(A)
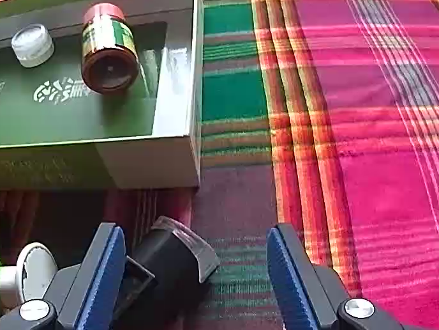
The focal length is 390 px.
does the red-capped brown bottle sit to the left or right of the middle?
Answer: left
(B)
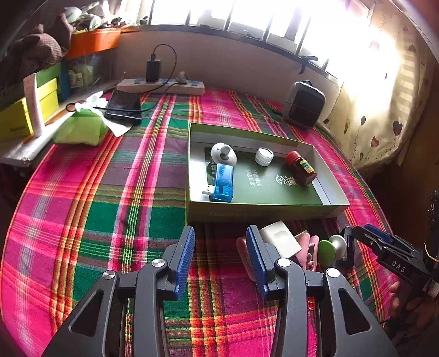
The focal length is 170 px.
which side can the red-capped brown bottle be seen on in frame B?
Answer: right
